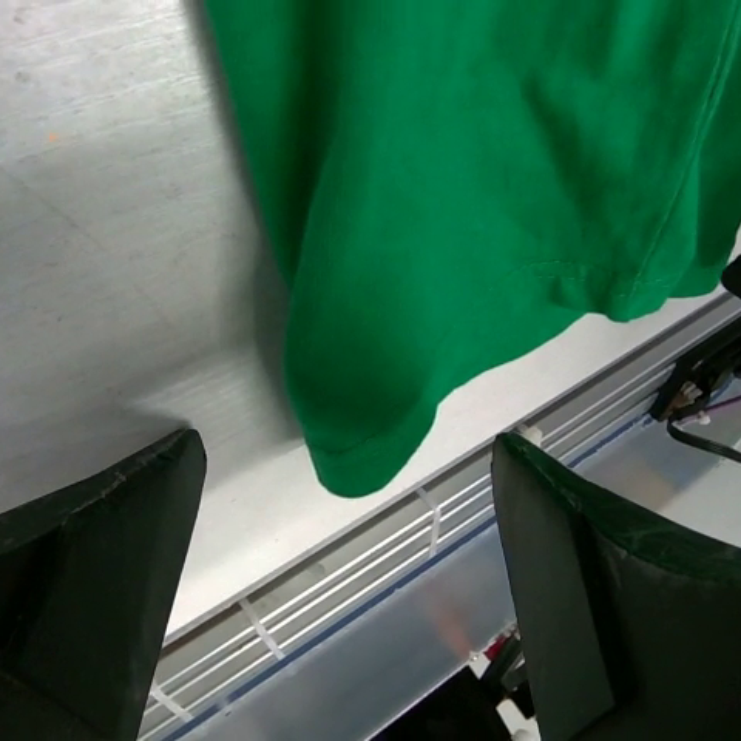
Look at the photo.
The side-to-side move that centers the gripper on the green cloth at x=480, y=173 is 3 centimetres to the right.
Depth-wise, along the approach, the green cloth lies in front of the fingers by 4 centimetres.
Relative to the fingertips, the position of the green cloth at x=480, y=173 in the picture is higher.
